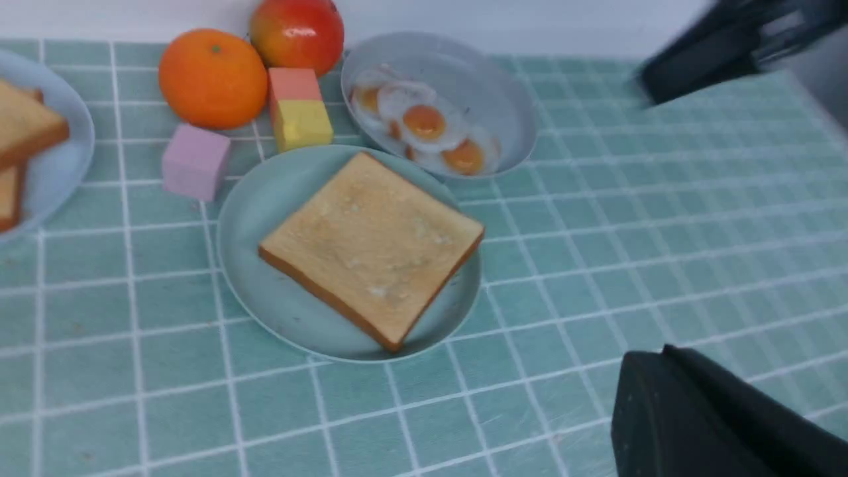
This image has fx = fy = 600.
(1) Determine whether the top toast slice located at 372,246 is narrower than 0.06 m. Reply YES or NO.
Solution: NO.
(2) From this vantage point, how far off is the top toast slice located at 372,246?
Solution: Approximately 0.424 m.
